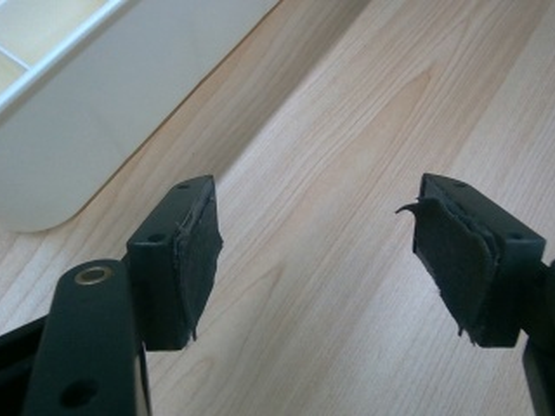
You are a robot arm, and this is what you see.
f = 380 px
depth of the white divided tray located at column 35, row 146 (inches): 5.1
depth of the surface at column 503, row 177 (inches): 7.6
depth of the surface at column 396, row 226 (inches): 7.2
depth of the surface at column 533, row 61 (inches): 8.6
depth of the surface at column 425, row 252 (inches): 3.9
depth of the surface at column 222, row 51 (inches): 7.9
